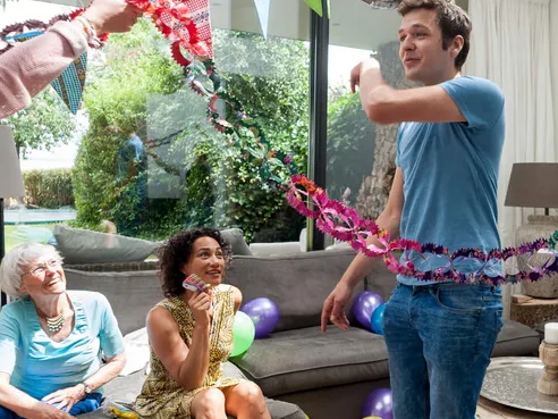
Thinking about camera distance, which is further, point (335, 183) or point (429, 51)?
point (335, 183)

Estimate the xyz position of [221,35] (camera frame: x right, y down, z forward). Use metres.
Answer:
(-0.34, -1.08, 4.24)

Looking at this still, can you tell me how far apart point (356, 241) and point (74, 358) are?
4.32 ft

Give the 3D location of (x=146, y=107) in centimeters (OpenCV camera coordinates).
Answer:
(-75, -59, 404)

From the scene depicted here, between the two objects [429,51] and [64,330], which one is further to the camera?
[64,330]

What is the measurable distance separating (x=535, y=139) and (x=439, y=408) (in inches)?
144

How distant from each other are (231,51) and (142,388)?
241 centimetres

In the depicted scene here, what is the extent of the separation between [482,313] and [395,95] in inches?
23.7

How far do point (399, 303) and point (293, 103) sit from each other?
289 centimetres

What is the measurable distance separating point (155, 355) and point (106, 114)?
197cm

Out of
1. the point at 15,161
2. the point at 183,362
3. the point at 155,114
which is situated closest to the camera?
the point at 183,362

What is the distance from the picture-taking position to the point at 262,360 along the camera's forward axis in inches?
124

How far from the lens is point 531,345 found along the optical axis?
362cm

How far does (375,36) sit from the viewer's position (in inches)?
181

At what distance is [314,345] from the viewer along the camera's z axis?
3.30 meters

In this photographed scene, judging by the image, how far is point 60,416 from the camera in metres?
2.35

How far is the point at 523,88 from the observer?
4.73m

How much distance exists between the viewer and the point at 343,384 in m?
3.16

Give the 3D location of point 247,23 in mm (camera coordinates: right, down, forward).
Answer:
(-178, -1172, 4268)

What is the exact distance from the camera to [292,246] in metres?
4.46

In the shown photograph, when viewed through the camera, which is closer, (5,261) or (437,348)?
(437,348)

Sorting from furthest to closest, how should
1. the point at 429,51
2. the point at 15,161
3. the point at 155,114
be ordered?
the point at 155,114
the point at 15,161
the point at 429,51

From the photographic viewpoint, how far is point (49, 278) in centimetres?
247
